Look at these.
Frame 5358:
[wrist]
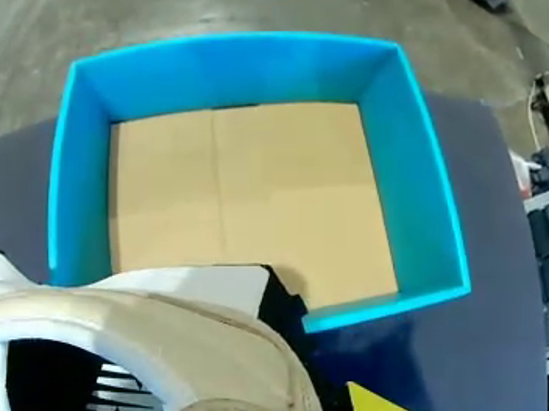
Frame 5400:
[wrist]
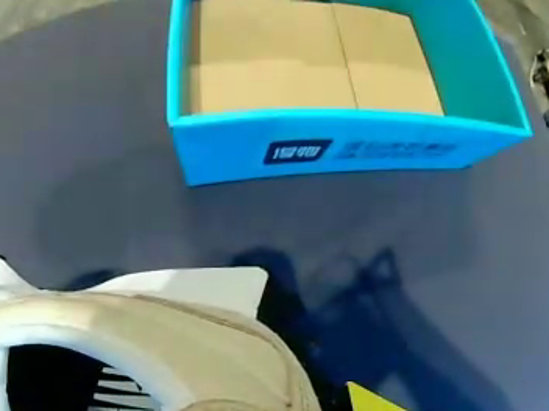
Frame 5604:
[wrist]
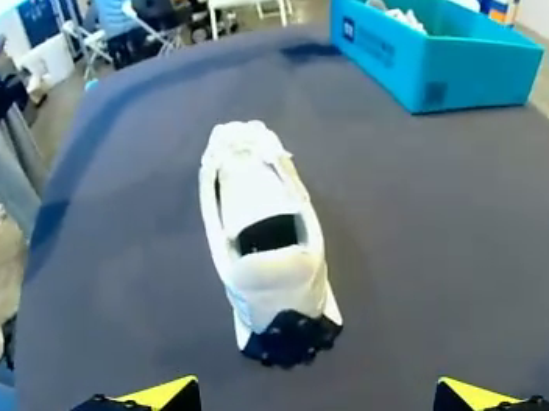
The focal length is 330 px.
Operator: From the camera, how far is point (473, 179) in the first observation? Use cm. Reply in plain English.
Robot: The depth is 47.5 cm.
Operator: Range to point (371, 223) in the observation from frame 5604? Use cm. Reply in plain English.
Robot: That's 35.0 cm.
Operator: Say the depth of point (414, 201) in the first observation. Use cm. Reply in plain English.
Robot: Roughly 35.2 cm.
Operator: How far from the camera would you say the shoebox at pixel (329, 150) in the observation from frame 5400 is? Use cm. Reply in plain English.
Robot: Approximately 30.6 cm.
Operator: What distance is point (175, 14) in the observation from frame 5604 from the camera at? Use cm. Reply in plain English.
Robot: Roughly 225.8 cm.
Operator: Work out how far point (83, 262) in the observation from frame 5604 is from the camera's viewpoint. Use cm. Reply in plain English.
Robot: Approximately 37.0 cm.
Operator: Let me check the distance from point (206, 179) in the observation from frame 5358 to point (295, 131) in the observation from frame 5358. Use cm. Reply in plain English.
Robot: It's about 13.6 cm.
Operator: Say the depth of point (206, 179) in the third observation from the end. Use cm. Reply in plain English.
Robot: The camera is 40.5 cm from point (206, 179) in the third observation from the end.
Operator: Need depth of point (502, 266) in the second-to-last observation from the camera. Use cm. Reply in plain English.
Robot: It's 39.8 cm away.
